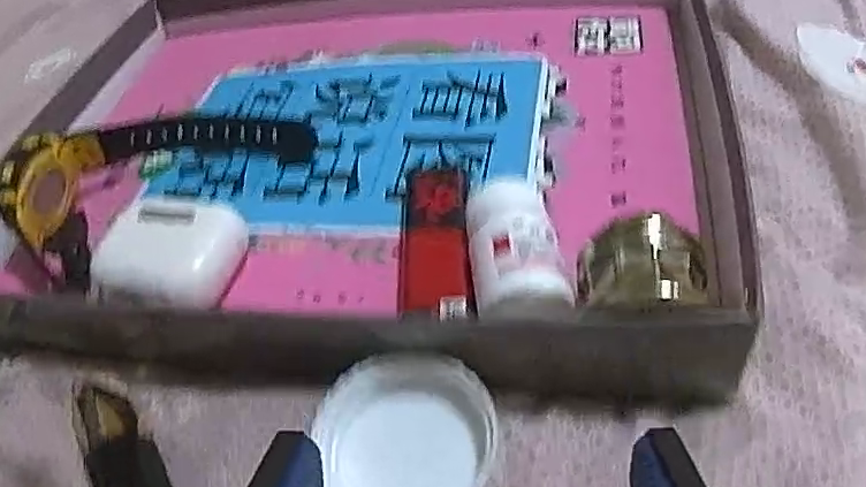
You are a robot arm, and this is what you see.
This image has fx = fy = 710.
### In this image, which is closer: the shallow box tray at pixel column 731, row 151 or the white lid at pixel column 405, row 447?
The white lid.

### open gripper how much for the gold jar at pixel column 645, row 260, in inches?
1.4 in.

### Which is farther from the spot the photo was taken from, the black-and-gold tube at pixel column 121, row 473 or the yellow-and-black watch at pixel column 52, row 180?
The yellow-and-black watch.

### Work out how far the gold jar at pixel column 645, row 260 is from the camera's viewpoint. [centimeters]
17.9 cm.

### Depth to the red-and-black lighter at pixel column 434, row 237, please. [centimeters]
22.6 cm.

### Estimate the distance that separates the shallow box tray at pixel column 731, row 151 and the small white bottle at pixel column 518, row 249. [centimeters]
8.2 cm.

